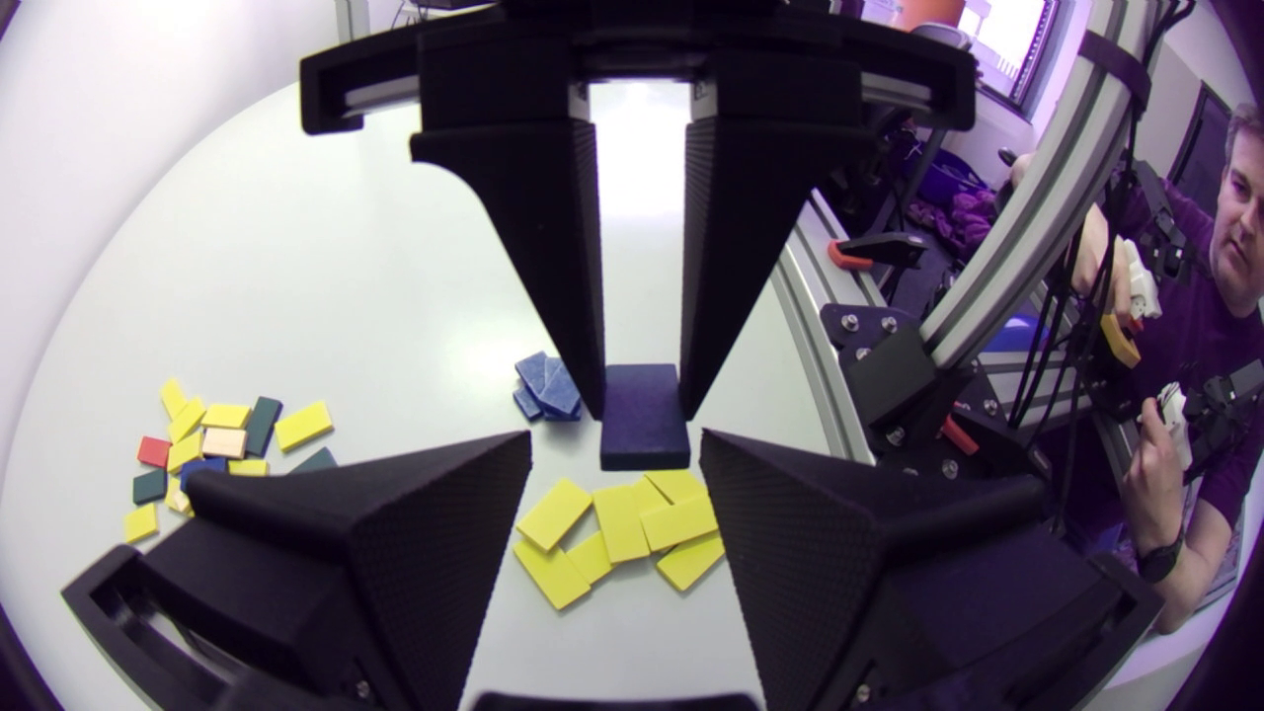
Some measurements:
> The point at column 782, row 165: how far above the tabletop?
It's 21.1 centimeters up.
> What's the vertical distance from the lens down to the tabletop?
It's 24.4 centimeters up.
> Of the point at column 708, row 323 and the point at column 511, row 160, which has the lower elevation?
The point at column 708, row 323 is lower.
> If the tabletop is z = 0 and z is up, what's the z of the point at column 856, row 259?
Its height is 5.0 centimeters.
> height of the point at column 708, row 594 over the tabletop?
Its height is 0.0 centimeters.
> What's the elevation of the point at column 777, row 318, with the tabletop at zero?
Its height is 0.0 centimeters.
